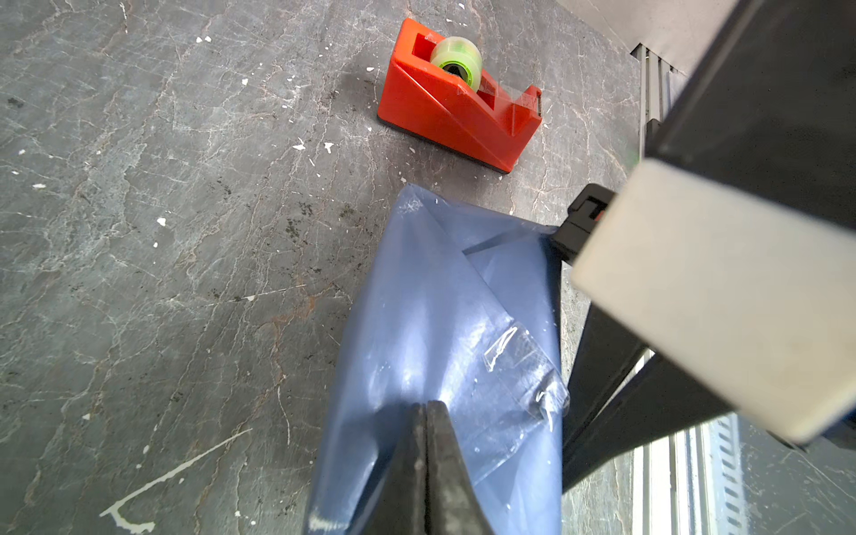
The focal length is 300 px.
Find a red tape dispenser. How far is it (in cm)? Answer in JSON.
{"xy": [458, 99], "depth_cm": 26.6}
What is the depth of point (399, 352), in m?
0.092
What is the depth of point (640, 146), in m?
0.443
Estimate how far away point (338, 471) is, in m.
0.077
